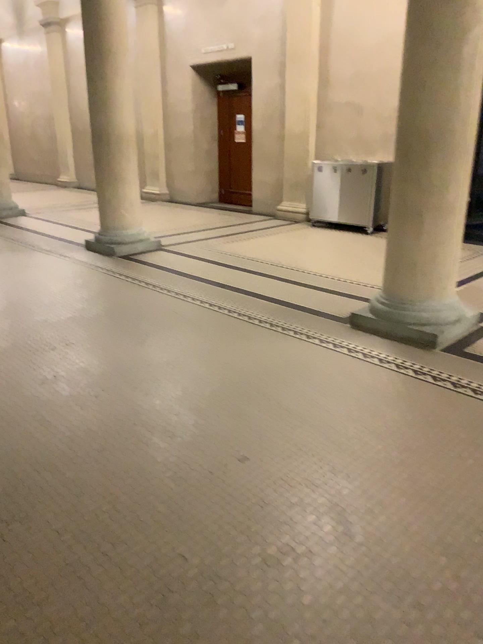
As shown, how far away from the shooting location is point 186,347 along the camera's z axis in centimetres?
384

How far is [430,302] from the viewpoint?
3.90 metres

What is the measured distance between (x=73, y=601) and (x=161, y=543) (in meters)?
0.36

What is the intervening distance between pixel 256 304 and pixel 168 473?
257 centimetres

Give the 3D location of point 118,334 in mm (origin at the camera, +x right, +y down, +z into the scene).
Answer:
(-931, 150, 4066)

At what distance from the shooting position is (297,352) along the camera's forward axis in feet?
12.4

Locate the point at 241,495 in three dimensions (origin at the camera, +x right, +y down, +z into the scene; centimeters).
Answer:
(0, 77, 226)

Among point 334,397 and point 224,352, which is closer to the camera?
point 334,397

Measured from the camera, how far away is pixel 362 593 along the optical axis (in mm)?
1774

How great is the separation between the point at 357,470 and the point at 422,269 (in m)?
1.93

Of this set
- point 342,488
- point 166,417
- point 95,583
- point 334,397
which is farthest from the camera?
point 334,397

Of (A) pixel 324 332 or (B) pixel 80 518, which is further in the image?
(A) pixel 324 332

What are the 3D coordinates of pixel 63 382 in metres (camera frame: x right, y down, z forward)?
(-1.10, 0.42, 3.32)

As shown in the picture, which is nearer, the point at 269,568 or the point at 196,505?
the point at 269,568

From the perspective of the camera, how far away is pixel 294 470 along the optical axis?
7.97 feet

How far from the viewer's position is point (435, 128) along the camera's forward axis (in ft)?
11.6

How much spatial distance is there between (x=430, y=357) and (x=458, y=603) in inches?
84.0

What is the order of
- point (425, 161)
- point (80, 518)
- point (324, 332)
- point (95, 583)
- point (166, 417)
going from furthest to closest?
point (324, 332)
point (425, 161)
point (166, 417)
point (80, 518)
point (95, 583)

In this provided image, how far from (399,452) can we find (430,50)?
8.33 feet

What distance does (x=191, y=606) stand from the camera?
5.68 feet

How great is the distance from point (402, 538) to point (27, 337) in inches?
121

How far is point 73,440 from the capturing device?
8.80ft

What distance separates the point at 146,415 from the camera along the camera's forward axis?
292 centimetres
